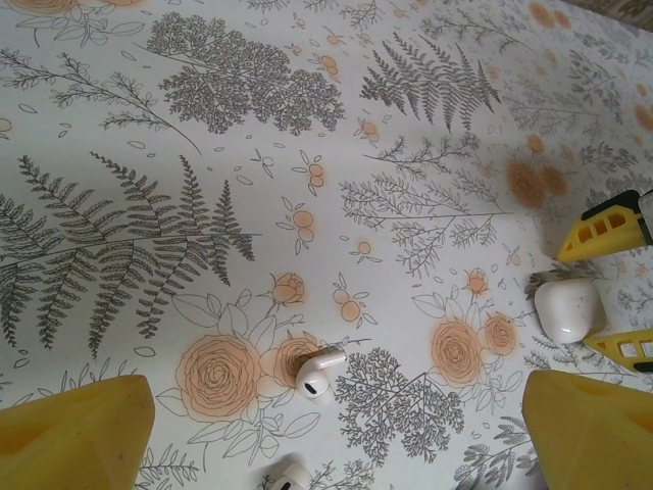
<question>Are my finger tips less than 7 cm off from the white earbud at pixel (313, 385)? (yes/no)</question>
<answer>No</answer>
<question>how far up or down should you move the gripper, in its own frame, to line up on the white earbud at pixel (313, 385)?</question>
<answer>7.5 cm down</answer>
